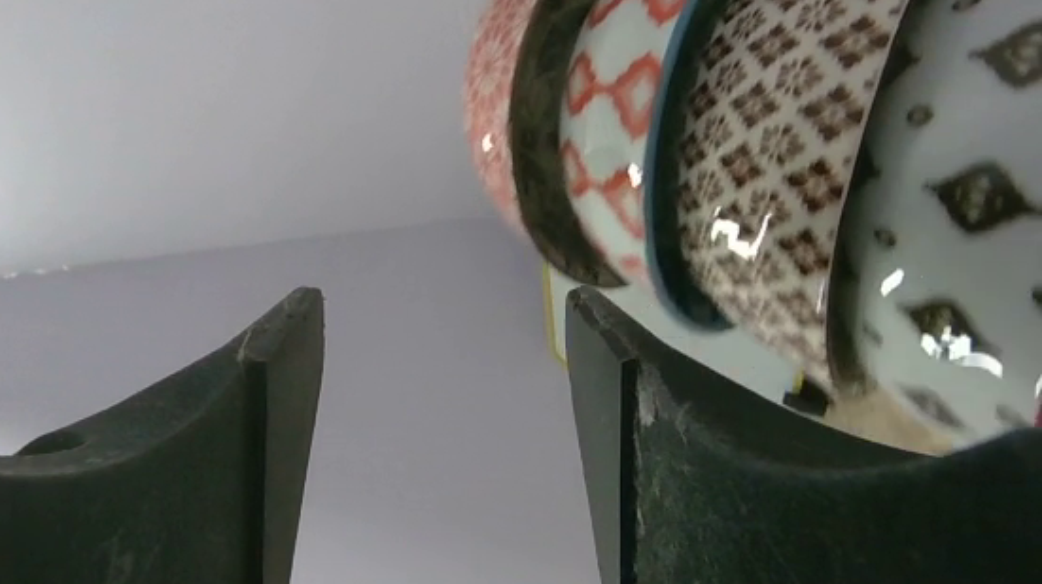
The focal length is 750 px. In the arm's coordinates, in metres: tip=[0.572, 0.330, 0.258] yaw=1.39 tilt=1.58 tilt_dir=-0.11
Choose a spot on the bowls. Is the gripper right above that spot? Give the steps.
Bowls: at (778, 123)
Where the gripper would land: (775, 278)
Error right in the image ≈ -0.022 m
Error up in the image ≈ -0.019 m, after correcting for the viewing angle (in raw pixels, the point is above the landing spot)
Image right, in the arm's axes = (cos(yaw), sin(yaw)) = (cos(1.39), sin(1.39)) = (0.180, 0.984)
Image up, in the arm's axes = (-sin(yaw), cos(yaw)) = (-0.984, 0.180)
Move = error right × image right + error up × image up = -0.022 × (0.180, 0.984) + (-0.019) × (-0.984, 0.180) = (0.015, -0.025) m
Goal = tip + move = (0.572, 0.330) + (0.015, -0.025) = (0.587, 0.305) m
Length of the move = √(0.015² + (-0.025)²) = 0.029 m
Lined up (within 0.02 m)? 0.029 ≥ 0.02, so no
